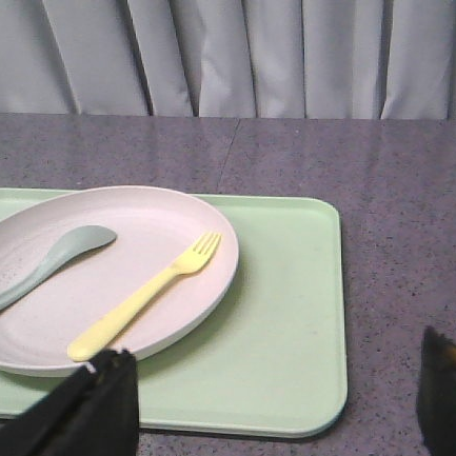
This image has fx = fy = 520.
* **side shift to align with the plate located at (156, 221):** 10.8cm left.
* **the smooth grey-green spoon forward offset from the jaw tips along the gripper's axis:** 32.7cm.
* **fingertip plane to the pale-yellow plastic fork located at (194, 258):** 31.0cm.
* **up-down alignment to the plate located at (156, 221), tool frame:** 8.5cm down.
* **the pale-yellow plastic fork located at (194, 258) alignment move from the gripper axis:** 6.5cm left; 9.8cm down.
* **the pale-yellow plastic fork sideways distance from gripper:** 6.5cm left.
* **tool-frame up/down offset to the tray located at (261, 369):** 13.6cm down.
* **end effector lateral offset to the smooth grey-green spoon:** 16.3cm left.
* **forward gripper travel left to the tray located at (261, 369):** 20.3cm.
